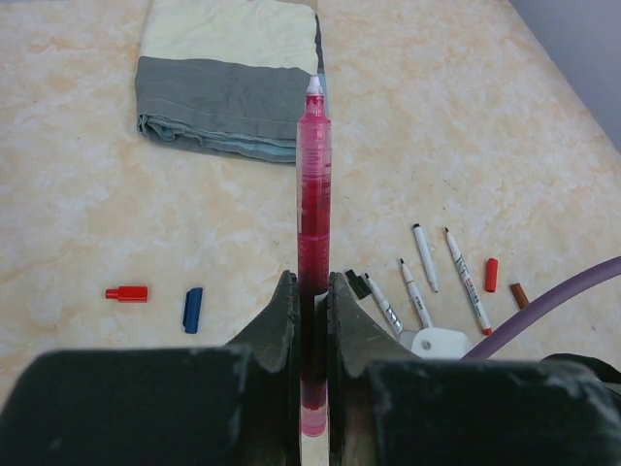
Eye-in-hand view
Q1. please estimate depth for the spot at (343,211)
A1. The camera is 0.442 m from the spot at (343,211).

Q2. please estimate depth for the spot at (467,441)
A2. The camera is 0.030 m from the spot at (467,441).

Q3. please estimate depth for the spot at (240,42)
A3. The camera is 0.450 m from the spot at (240,42).

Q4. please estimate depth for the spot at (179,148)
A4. The camera is 0.411 m from the spot at (179,148).

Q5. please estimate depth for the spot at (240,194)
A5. The camera is 0.412 m from the spot at (240,194).

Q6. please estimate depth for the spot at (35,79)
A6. The camera is 0.394 m from the spot at (35,79).

